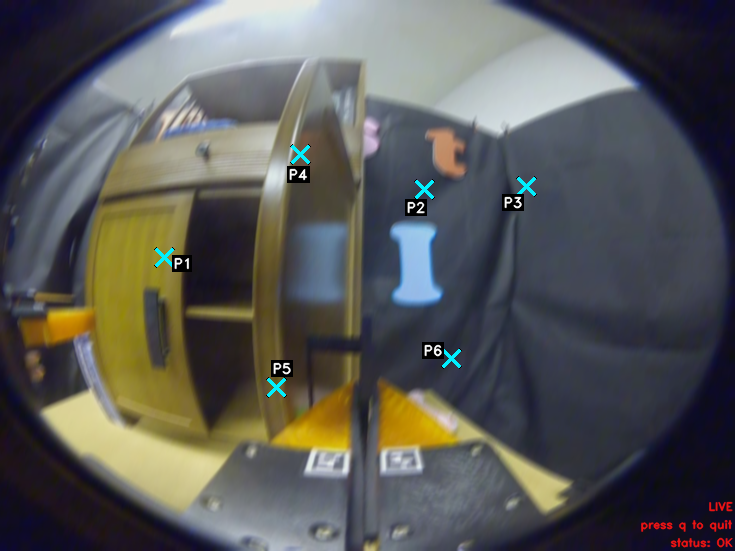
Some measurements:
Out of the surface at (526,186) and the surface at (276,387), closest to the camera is the surface at (276,387).
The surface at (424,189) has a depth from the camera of 808 mm.
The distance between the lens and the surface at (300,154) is 135 mm.
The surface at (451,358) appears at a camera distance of 776 mm.
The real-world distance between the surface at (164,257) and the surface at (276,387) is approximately 330 mm.
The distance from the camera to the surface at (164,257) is 287 mm.
